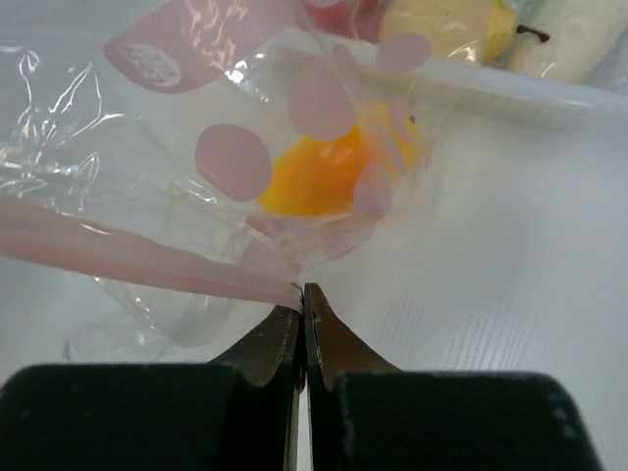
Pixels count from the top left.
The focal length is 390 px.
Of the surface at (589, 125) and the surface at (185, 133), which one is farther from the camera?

surface at (185, 133)

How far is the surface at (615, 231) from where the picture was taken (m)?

0.272

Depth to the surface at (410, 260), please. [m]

0.297

